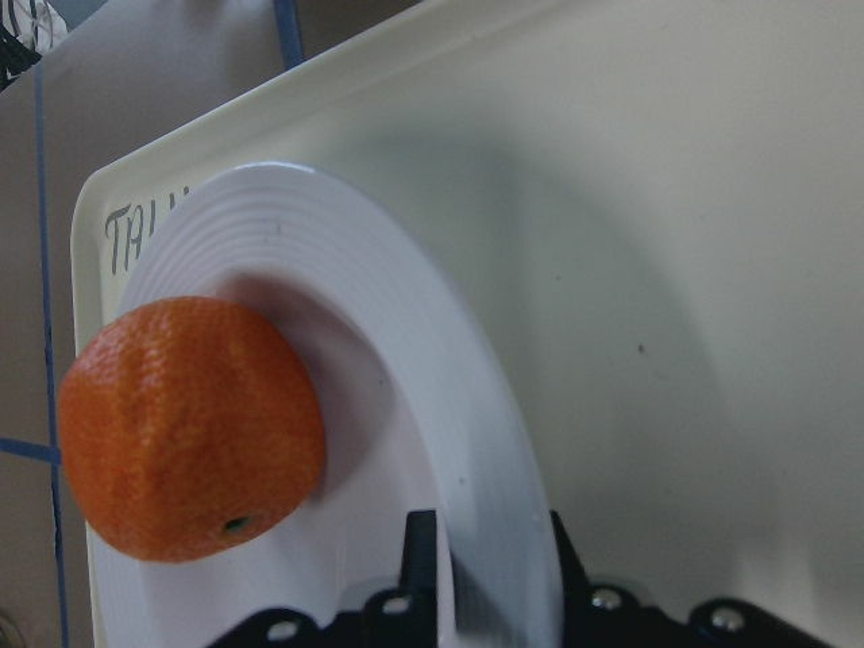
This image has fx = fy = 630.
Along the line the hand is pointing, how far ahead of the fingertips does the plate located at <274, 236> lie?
2.3 centimetres
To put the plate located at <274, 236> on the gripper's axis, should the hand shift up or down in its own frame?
Up
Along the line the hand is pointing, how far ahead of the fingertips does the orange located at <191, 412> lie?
1.7 centimetres
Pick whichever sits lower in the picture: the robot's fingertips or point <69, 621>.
Point <69, 621>
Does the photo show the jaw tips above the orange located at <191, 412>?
No
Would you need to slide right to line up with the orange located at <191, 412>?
No
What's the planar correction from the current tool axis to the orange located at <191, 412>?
7.9 centimetres to the left; 3.2 centimetres up
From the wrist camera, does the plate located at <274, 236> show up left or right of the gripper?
Left
